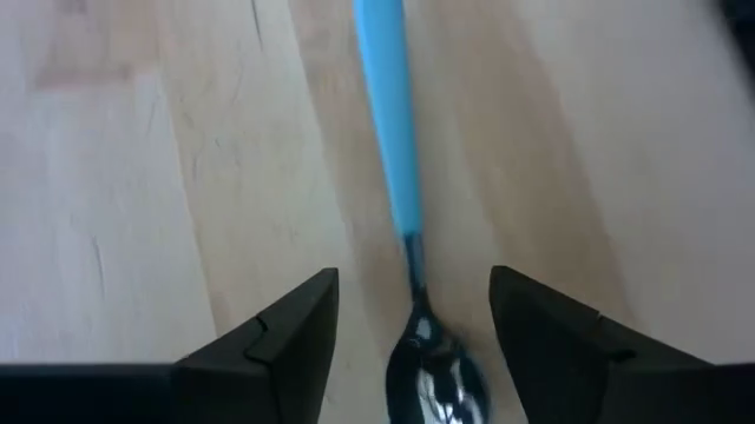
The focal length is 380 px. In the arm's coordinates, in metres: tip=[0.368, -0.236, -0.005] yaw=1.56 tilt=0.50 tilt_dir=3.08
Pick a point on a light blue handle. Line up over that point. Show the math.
Light blue handle: at (383, 118)
Going straight down, the gripper lands at: (414, 281)
Offset right in the image ≈ -0.010 m
Offset up in the image ≈ 0.048 m
Image right, in the arm's axes = (cos(yaw), sin(yaw)) = (cos(1.56), sin(1.56)) = (0.011, 1.000)
Image up, in the arm's axes = (-sin(yaw), cos(yaw)) = (-1.000, 0.011)
Move = offset right * image right + offset up * image up = -0.010 * (0.011, 1.000) + 0.048 * (-1.000, 0.011) = (-0.048, -0.009) m
Target = tip + move = (0.368, -0.236) + (-0.048, -0.009) = (0.320, -0.245) m
Distance to move = sqrt((-0.048)^2 + (-0.009)^2) = 0.049 m
Lined up before moving (within 0.02 m)? 0.049 >= 0.02, so no
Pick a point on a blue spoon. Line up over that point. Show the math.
Blue spoon: at (437, 377)
Going straight down, the gripper lands at: (414, 281)
Offset right in the image ≈ 0.005 m
Offset up in the image ≈ -0.027 m
Image right, in the arm's axes = (cos(yaw), sin(yaw)) = (cos(1.56), sin(1.56)) = (0.011, 1.000)
Image up, in the arm's axes = (-sin(yaw), cos(yaw)) = (-1.000, 0.011)
Move = offset right * image right + offset up * image up = 0.005 * (0.011, 1.000) + (-0.027) * (-1.000, 0.011) = (0.027, 0.005) m
Target = tip + move = (0.368, -0.236) + (0.027, 0.005) = (0.395, -0.231) m
Distance to move = sqrt(0.027^2 + 0.005^2) = 0.027 m
Lined up before moving (within 0.02 m)? 0.027 >= 0.02, so no
